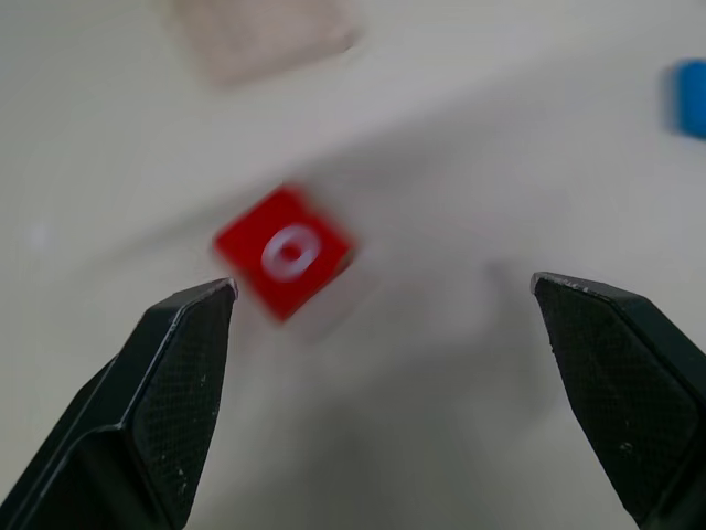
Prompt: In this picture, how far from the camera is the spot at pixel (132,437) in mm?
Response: 57 mm.

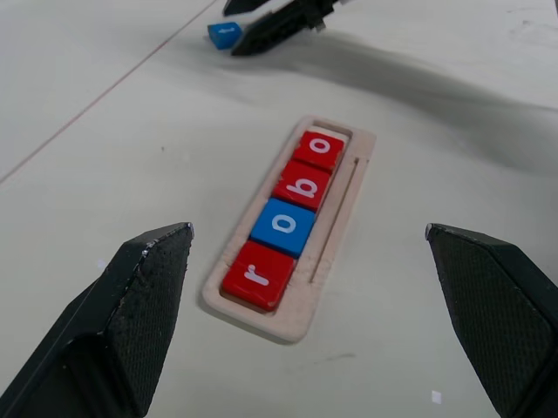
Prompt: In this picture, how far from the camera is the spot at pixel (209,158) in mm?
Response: 243 mm.

